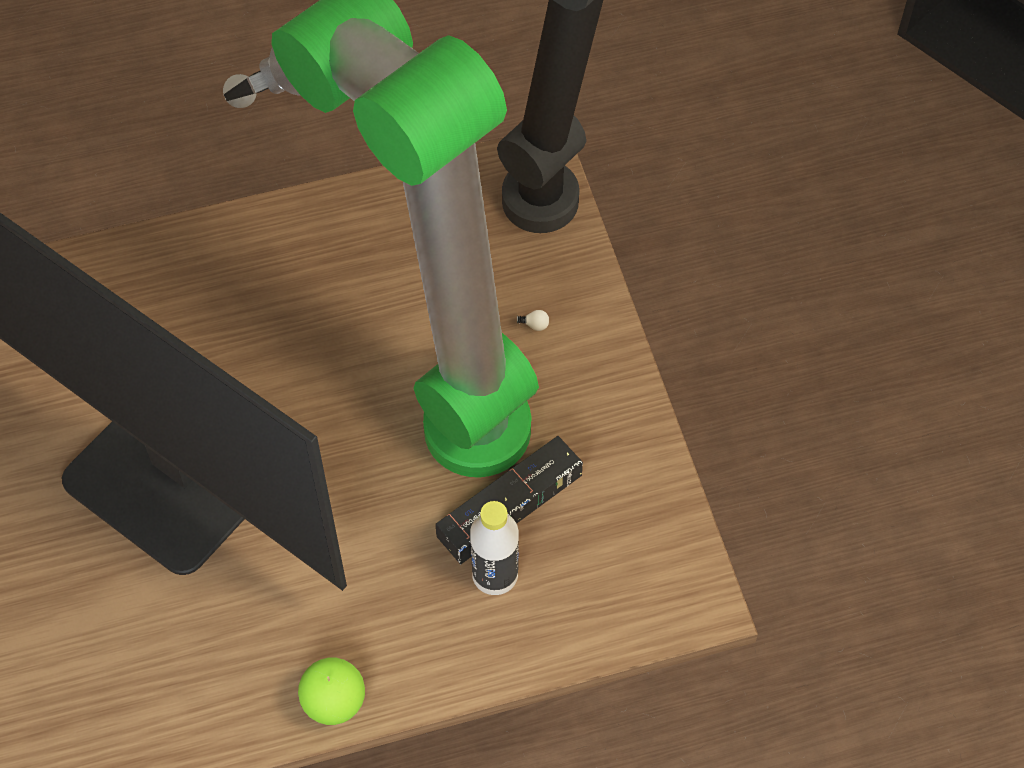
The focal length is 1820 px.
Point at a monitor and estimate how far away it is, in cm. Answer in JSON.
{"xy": [166, 417], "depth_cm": 201.8}
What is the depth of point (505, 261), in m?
2.41
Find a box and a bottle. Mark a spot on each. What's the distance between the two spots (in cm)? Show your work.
Box: pixel (514, 493), depth ≈ 219.9 cm
Bottle: pixel (494, 550), depth ≈ 206.9 cm
Offset in the image plane ≈ 6.1 cm
Depth offset = 219.9 - 206.9 = 13.0 cm
Distance = sqrt(offset in the image plane^2 + depth offset^2) = sqrt(6.1^2 + 13.0^2) = 14.4 cm
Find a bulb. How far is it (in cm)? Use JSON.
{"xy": [535, 320], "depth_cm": 233.6}
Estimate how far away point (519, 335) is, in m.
2.35
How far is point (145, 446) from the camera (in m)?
2.21
